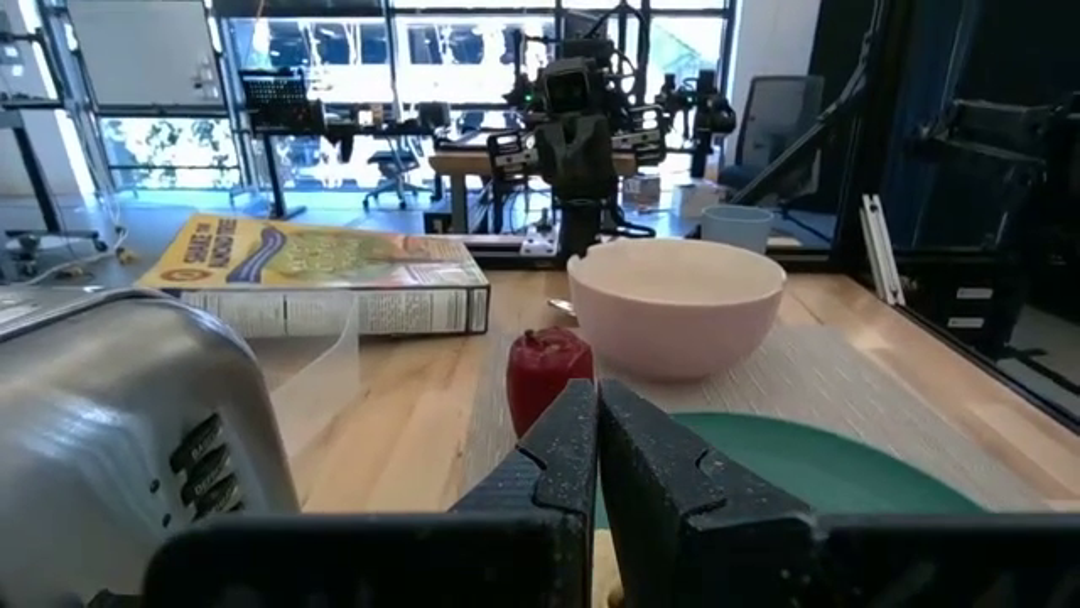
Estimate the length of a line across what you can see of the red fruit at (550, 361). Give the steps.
True size ≈ 6.2 cm
Edge pixels: (507, 397), (579, 338)
Size in the image = √((579 - 507)² + (397 - 338)²) = 93 px
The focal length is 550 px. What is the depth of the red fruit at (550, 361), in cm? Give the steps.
Depth = focal length · true size / size in the image = 550 · 6.2 / 93 = 36.7 cm
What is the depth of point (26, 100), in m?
3.205
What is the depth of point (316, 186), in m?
4.503
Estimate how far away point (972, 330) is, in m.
0.750
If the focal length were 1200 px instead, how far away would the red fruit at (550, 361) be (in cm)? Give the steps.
Depth = focal length · true size / size in the image = 1200 · 6.2 / 93 = 80.0 cm
